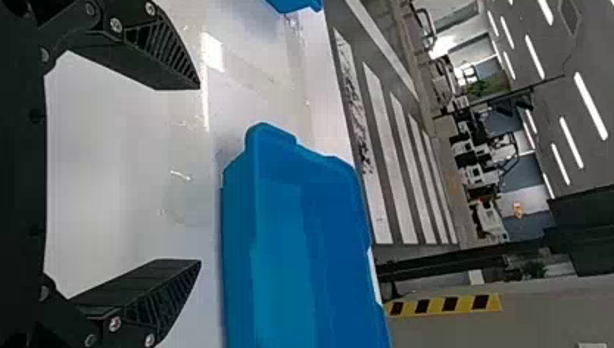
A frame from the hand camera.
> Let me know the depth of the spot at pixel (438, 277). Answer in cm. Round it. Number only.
399
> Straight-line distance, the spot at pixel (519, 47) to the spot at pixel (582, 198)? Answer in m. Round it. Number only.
8.23
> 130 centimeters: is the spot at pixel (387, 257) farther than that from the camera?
Yep
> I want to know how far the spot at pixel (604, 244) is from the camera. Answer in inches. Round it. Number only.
49
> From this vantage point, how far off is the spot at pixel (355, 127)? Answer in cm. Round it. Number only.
304
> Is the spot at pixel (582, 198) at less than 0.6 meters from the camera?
Nope
